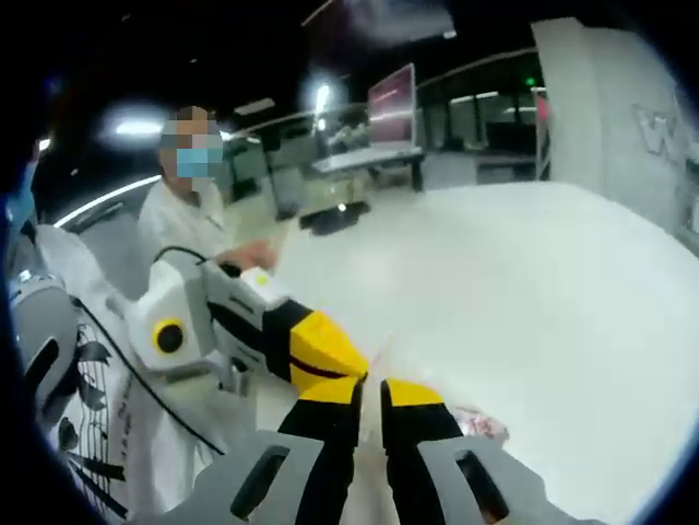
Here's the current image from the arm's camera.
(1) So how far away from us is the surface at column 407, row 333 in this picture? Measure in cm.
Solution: 23.0 centimeters.
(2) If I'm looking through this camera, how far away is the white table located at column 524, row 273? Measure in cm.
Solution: 27.4 centimeters.
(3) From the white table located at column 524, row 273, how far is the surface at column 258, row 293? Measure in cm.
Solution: 33.1 centimeters.
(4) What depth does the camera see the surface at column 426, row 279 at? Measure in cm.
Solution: 30.6 centimeters.
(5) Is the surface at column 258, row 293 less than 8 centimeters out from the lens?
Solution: Nope.
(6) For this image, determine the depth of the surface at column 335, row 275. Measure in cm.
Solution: 34.8 centimeters.
